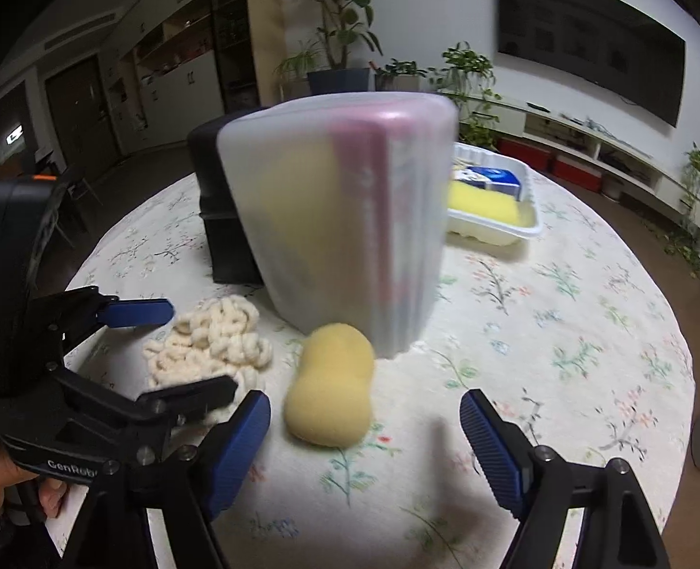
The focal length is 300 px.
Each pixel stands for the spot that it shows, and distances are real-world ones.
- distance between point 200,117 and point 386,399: 3278 mm
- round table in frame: yes
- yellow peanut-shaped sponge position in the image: 331,391
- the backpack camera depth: no backpack in this image
